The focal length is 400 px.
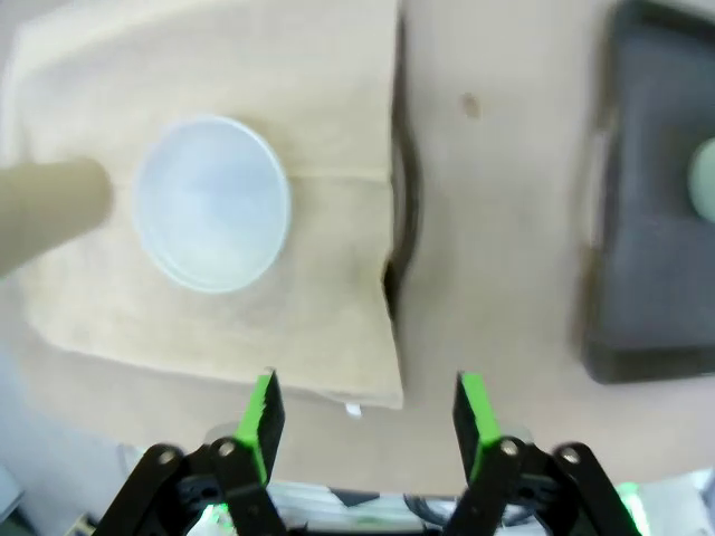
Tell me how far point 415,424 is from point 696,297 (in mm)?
270

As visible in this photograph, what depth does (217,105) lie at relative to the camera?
26.6cm

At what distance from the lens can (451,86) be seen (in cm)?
24.4

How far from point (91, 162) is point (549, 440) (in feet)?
1.573

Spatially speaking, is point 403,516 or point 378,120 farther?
point 403,516

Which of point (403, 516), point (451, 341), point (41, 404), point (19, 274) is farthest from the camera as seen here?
point (403, 516)

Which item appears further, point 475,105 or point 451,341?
point 451,341

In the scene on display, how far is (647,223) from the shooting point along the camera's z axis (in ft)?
0.799

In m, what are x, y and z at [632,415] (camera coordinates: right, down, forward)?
(0.254, 0.130, 0.300)

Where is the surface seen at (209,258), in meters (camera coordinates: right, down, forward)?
(-0.109, -0.012, 0.285)

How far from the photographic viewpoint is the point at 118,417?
410 millimetres

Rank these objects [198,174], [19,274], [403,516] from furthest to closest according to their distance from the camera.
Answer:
[403,516] > [19,274] > [198,174]

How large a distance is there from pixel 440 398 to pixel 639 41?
1.053ft

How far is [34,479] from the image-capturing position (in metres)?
2.230

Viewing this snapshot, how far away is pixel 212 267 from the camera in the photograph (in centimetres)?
27.8

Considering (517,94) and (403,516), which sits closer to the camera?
(517,94)

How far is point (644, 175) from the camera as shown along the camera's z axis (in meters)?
0.233

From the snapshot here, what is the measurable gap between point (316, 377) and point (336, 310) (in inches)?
2.33

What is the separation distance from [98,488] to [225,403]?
2526mm

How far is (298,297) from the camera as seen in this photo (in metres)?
0.301

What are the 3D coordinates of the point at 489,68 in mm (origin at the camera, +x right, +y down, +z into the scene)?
(87, -137, 235)

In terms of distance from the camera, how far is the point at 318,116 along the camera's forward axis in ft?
0.841

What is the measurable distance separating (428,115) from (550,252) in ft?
0.424
